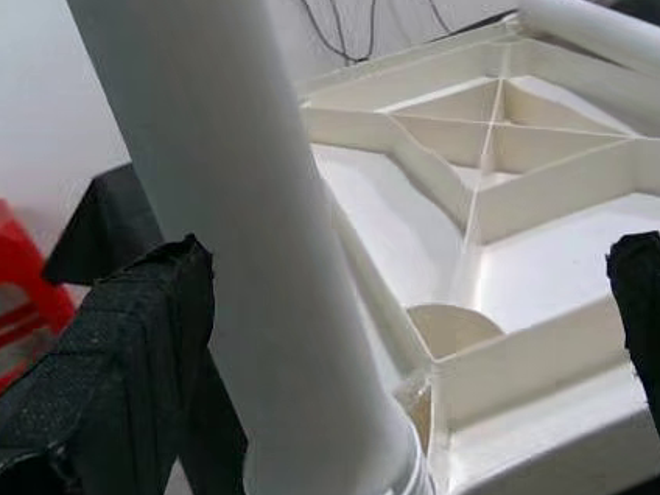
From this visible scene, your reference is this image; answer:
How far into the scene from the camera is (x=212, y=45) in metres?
0.130

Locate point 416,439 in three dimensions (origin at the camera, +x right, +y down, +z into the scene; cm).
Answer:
(2.7, 5.8, 19.5)

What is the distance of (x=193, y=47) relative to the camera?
0.423 ft

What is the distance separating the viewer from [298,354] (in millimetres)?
164

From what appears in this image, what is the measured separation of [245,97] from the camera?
137 mm

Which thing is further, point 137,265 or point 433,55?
point 433,55

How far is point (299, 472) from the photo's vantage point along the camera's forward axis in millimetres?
181

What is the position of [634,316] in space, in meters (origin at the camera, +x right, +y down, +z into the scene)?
(0.046, 0.011, 0.094)

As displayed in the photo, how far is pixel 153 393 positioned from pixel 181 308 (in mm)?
14

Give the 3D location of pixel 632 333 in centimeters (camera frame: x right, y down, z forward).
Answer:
(4.7, 1.3, 9.5)

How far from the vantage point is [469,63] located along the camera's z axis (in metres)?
0.596

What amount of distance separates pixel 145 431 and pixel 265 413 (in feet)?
0.330

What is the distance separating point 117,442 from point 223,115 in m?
0.083

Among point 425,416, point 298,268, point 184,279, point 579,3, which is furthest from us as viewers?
point 579,3

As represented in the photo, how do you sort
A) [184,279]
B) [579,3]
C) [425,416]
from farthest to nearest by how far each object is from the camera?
[579,3] > [425,416] > [184,279]

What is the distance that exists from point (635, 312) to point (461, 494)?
5.08 inches

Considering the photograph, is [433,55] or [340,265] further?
[433,55]

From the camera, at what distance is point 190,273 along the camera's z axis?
0.310ft

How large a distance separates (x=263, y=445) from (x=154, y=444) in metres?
0.108

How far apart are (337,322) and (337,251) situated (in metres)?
0.019

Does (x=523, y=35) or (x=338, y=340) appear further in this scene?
(x=523, y=35)

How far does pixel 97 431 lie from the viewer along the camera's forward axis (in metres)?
0.066

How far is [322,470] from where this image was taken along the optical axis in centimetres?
18.0
